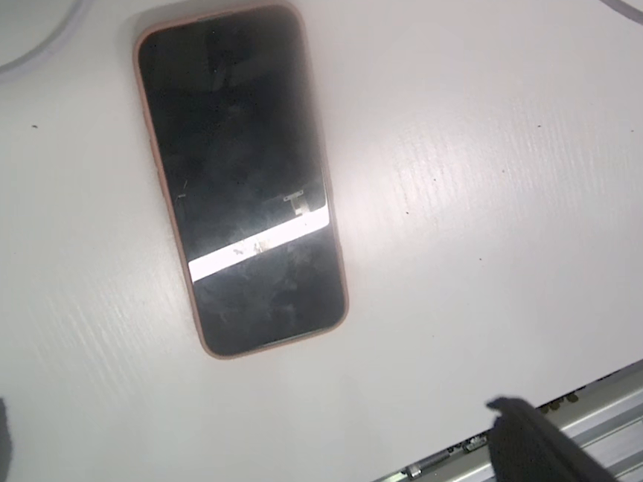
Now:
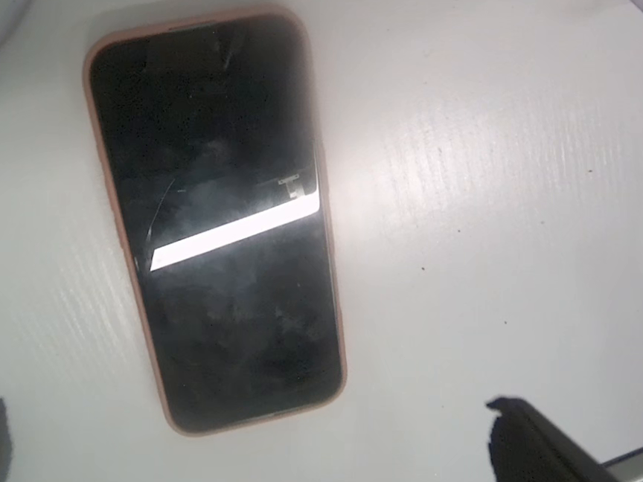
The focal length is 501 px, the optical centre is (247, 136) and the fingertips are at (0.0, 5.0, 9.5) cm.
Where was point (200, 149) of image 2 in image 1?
[223, 112]
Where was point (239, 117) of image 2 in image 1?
[254, 89]
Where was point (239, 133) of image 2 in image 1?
[254, 102]
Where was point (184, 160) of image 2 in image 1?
[212, 125]
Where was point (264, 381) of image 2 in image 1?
[280, 308]
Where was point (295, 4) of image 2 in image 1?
out of view
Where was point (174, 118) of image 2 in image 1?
[203, 91]
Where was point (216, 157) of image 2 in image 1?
[237, 121]
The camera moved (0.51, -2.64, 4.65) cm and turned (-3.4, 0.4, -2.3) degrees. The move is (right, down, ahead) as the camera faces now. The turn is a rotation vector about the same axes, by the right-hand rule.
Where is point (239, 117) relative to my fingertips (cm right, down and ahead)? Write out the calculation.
Same point in image 1: (254, 89)
Lens distortion: small
Corrected for the turn = (254, 89) rotated by (3.4, -0.4, 2.3) degrees = (253, 59)
Parallax in y = 59 - 117 = -58 px
Pixels from centre = 59 - 136 = -77 px
Depth = (focal length * move down - pixels from centre * move ahead) / parallax = (501 * (-2.64) - (-77) * 4.65) / (-58) = (-1322.64 - (-358.05)) / (-58) = -964.59 / (-58) = 16.6 cm
Right of the camera = (x - centre x) * depth / focal length = (239 - 247) * 16.6 / 501 = -0.3 cm
Down from the camera = (y - centre y) * depth / focal length = (117 - 136) * 16.6 / 501 = -0.6 cm
From the fingertips = (right, down, depth) - fingertips = (-0.3, -0.6, 16.6) - (0.0, 5.0, 9.5) = (-0.3, -5.6, 7.1) cm
Between the fingers? no
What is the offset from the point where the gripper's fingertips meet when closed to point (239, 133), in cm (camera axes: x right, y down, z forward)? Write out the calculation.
Same point in image 1: (254, 102)
Lens distortion: small
Corrected for the turn = (254, 102) rotated by (3.4, -0.4, 2.3) degrees = (252, 72)
Parallax in y = 72 - 133 = -61 px
Pixels from centre = 72 - 136 = -64 px
Depth = (focal length * move down - pixels from centre * move ahead) / parallax = (501 * (-2.64) - (-64) * 4.65) / (-61) = (-1322.64 - (-297.6)) / (-61) = -1025.04 / (-61) = 16.8 cm
Right of the camera = (x - centre x) * depth / focal length = (239 - 247) * 16.8 / 501 = -0.3 cm
Down from the camera = (y - centre y) * depth / focal length = (133 - 136) * 16.8 / 501 = -0.1 cm
From the fingertips = (right, down, depth) - fingertips = (-0.3, -0.1, 16.8) - (0.0, 5.0, 9.5) = (-0.3, -5.1, 7.3) cm
Between the fingers? no
